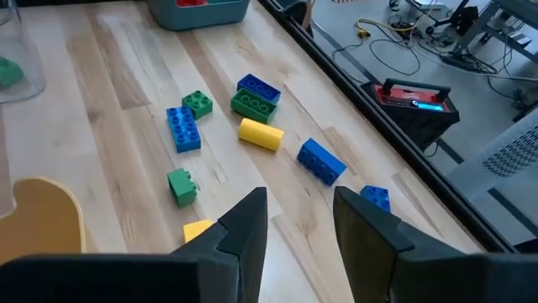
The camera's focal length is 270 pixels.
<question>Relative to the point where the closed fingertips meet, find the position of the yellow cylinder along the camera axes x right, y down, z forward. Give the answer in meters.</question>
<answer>(-0.028, -0.046, 0.270)</answer>
